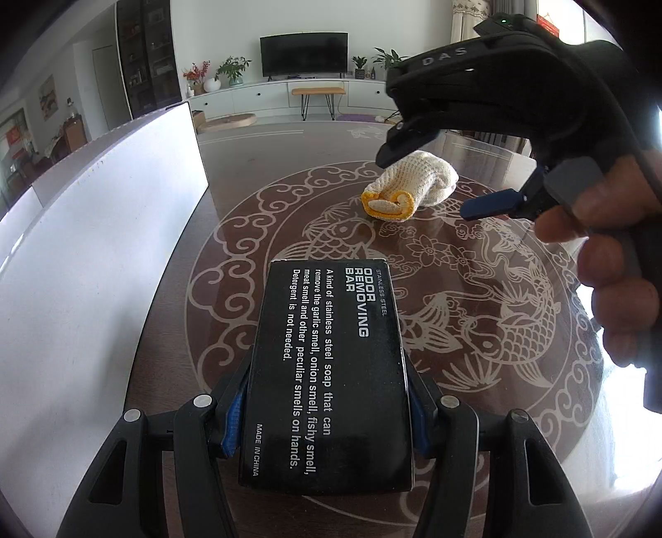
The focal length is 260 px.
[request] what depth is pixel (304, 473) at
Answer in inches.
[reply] ~2.7 in.
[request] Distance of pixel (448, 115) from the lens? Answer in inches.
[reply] ~3.4 in.
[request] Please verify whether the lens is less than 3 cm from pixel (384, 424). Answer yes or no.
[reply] No.
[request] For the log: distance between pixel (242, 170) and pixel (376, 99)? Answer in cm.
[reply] ~255.7 cm.
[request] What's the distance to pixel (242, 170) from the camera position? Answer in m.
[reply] ~0.266 m.
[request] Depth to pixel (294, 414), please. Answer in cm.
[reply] ~8.0 cm.
